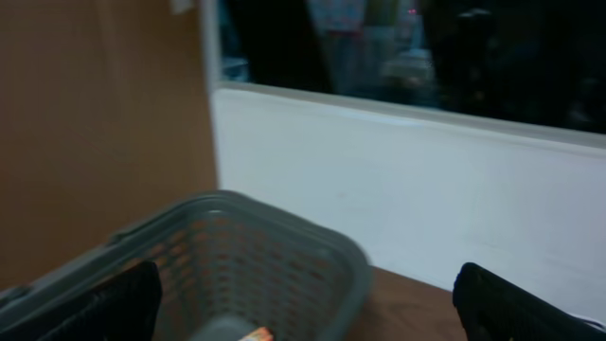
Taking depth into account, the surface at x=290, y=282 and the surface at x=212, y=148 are 44.4 centimeters apart.
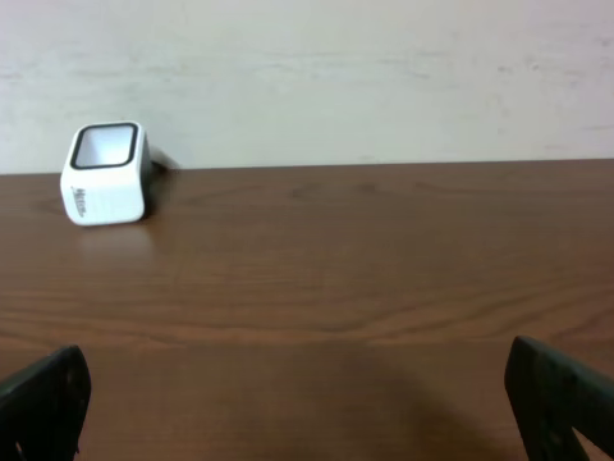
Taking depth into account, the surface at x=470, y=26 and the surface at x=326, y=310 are 39.3 centimeters apart.
